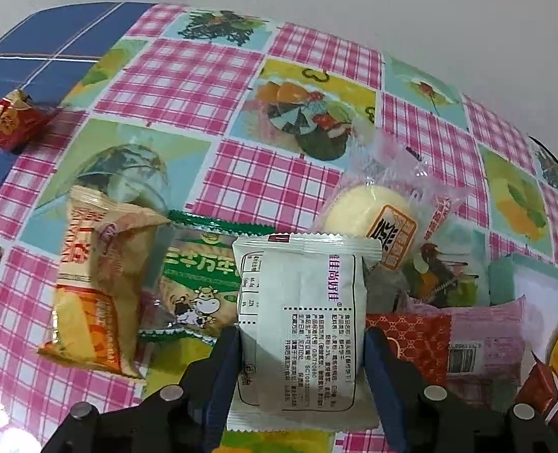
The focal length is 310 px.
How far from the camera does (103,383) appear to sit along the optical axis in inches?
5.43

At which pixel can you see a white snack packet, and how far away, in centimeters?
(304, 327), 11.1 centimeters

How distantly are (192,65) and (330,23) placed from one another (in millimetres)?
181

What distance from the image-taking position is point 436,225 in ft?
0.521

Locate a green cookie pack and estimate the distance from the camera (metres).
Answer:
[195,287], 0.154 metres

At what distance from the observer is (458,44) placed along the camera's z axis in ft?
0.962

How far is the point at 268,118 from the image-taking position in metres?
0.242

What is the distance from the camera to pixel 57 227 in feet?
0.565

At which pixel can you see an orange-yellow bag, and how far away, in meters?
(98, 292), 0.125 meters

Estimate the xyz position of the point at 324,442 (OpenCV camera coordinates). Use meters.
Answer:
(0.024, 0.122, 0.145)

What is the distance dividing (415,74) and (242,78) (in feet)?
0.708

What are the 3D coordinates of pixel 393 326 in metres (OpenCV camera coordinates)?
(0.060, 0.052, 0.151)

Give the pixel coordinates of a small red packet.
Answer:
(9, 125)

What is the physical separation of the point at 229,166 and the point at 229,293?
0.099m

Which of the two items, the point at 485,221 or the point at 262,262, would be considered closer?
the point at 262,262

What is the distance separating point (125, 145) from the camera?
21.0 centimetres

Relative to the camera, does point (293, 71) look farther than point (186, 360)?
Yes

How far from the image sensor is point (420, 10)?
0.276 meters

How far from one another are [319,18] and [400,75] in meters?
0.120

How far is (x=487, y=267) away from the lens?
0.223 meters

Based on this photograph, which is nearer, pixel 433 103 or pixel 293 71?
pixel 293 71
